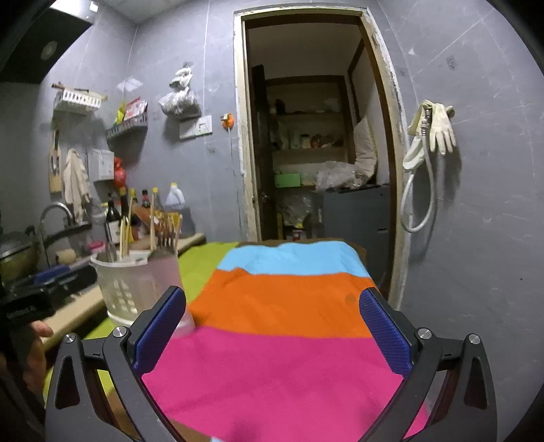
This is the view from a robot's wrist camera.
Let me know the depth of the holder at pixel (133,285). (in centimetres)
approximately 25 centimetres
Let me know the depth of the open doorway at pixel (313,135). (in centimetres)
approximately 200 centimetres
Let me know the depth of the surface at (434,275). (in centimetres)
approximately 70 centimetres
